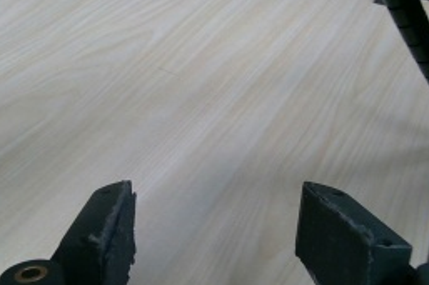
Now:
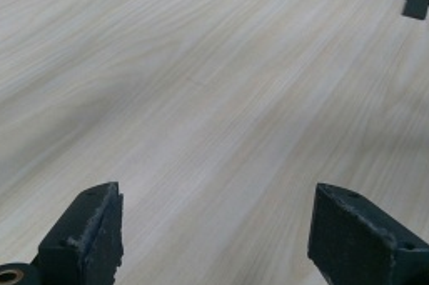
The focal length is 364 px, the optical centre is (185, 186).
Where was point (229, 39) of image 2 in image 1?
[202, 28]
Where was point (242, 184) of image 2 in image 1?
[211, 169]
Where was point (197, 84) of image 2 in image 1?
[169, 72]
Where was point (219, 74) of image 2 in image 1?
[191, 62]
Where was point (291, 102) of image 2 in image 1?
[262, 89]
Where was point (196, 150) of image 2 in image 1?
[165, 138]
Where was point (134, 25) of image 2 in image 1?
[106, 16]
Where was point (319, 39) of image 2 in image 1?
[292, 27]
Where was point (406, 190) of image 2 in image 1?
[374, 172]
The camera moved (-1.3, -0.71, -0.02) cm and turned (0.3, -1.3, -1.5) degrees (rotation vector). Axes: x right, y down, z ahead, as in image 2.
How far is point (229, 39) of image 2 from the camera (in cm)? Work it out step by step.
Same point in image 1: (202, 28)
Lens distortion: small
With the camera's turn undone = (202, 28) rotated by (-0.3, 1.3, 1.5) degrees = (214, 31)
Shift in x = 214 - 229 = -15 px
Pixels from centre = 214 - 185 = 29 px
Depth = (focal length * move right - pixels from centre * move ahead) / shift = (364 * (-1.3) - 29 * (-0.02)) / (-15) = (-473.2 - (-0.58)) / (-15) = -472.62 / (-15) = 31.5 cm
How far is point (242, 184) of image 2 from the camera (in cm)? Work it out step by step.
Same point in image 1: (211, 169)
Lens distortion: small
With the camera's turn undone = (211, 169) rotated by (-0.3, 1.3, 1.5) degrees = (220, 172)
Shift in x = 220 - 242 = -22 px
Pixels from centre = 220 - 185 = 35 px
Depth = (focal length * move right - pixels from centre * move ahead) / shift = (364 * (-1.3) - 35 * (-0.02)) / (-22) = (-473.2 - (-0.7)) / (-22) = -472.5 / (-22) = 21.5 cm
